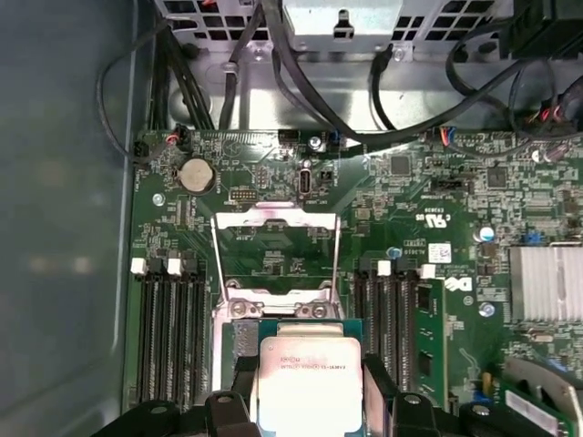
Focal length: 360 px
Relative to the camera, the cpu cover at x=269, y=214 sits at a depth of 0.217 m.
In the real scene, the point at x=24, y=319 and the cpu cover at x=269, y=214 are separated by 0.127 m, point to point.
The point at x=308, y=411 and the point at x=241, y=48 differ in depth, and the closer of them is the point at x=308, y=411.
Measured in 3D, the distance from the point at x=215, y=352 to the point at x=241, y=48 is 0.192 m.
Measured from the camera, the point at x=24, y=319 is 0.137 m away.
